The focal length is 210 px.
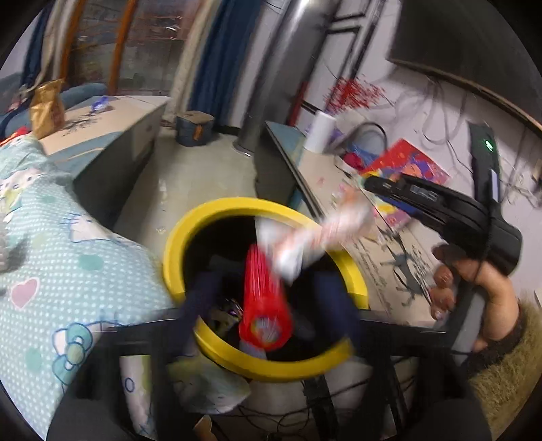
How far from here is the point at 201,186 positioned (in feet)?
3.912

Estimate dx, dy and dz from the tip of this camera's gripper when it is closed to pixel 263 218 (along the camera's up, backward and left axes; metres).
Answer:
(0.042, -0.207, 0.010)

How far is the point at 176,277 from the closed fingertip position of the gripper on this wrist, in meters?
0.104

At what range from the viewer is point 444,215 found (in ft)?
0.365

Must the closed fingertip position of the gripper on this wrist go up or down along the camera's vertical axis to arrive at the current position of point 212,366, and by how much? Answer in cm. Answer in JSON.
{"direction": "down", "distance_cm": 7.9}

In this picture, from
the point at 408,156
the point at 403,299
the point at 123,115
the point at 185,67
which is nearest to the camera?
the point at 403,299

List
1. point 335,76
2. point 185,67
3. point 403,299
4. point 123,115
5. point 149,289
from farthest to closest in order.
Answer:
1. point 185,67
2. point 335,76
3. point 123,115
4. point 403,299
5. point 149,289

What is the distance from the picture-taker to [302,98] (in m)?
1.560

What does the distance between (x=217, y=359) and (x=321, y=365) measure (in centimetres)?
9.7

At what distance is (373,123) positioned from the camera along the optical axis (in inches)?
32.31

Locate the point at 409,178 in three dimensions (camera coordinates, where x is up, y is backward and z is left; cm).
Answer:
(3.5, -13.6, -11.1)

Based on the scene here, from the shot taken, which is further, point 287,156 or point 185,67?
point 185,67

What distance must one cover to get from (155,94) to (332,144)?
1923 millimetres

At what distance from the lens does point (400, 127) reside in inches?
26.83

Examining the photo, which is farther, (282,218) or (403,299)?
(403,299)

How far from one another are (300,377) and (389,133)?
3.097ft

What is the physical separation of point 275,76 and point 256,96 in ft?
0.742

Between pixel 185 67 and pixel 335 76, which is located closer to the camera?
pixel 335 76

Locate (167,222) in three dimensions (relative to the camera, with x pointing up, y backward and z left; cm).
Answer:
(0.1, -89.9, 48.3)

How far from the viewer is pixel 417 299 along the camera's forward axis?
0.393 m

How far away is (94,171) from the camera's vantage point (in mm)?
454

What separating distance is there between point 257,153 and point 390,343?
125.0 centimetres

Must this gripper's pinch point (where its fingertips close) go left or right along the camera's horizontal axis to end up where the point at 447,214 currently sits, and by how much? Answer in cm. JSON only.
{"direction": "right", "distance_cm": 12.5}

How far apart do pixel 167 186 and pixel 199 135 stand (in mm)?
635

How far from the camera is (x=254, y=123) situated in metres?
1.554

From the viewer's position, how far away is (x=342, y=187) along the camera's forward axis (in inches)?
27.50

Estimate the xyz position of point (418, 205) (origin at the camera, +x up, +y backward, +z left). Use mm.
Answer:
(14, -131, -115)
